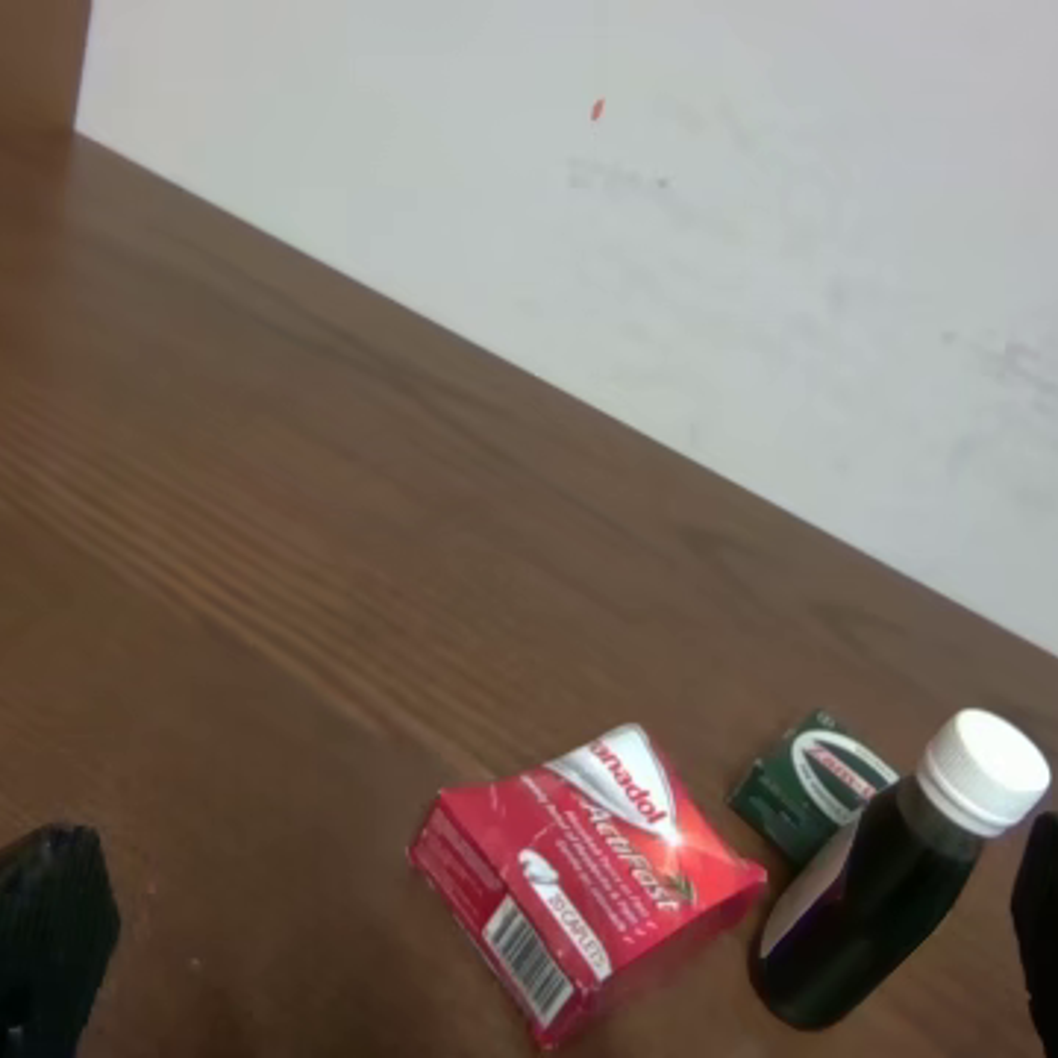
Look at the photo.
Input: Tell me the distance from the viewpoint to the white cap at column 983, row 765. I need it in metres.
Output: 0.257 metres
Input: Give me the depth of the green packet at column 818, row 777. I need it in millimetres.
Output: 363 millimetres
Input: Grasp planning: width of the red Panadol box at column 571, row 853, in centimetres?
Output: 8.2 centimetres
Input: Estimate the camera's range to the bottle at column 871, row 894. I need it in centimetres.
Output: 27.4 centimetres
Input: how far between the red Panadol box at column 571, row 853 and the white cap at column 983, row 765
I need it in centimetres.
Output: 11.6 centimetres
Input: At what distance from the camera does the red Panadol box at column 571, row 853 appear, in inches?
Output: 10.7 inches
